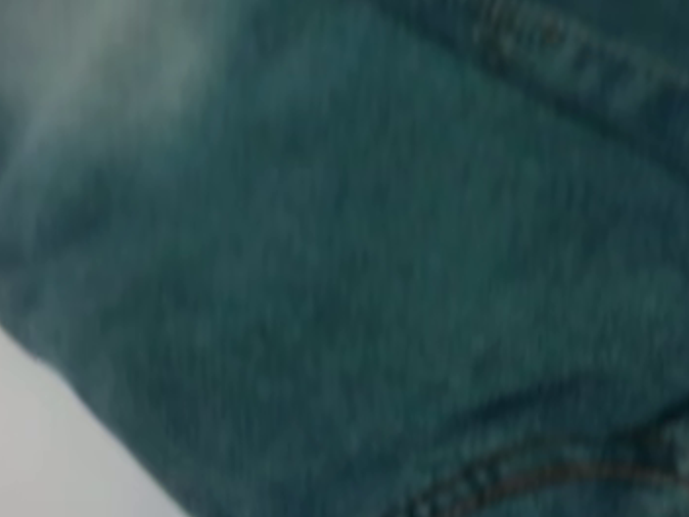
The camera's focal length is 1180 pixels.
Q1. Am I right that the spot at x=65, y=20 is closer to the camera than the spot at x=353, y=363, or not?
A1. No.

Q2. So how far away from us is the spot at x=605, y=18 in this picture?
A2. 301 millimeters.

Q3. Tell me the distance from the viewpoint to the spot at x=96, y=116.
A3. 365 millimeters.

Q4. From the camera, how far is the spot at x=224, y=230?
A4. 328 millimeters.

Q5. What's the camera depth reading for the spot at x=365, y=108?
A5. 323 millimeters.

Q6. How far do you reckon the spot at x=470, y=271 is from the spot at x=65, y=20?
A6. 172 millimeters.

